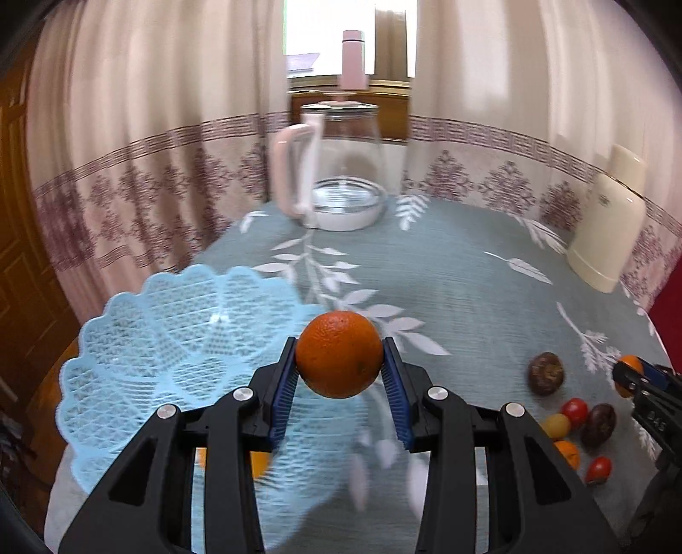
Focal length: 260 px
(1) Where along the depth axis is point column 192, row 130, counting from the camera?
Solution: 0.510 metres
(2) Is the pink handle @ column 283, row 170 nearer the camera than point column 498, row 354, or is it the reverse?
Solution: Point column 498, row 354
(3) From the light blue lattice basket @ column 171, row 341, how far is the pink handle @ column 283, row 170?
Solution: 0.240 metres
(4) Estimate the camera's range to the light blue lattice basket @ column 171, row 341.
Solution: 0.194 metres
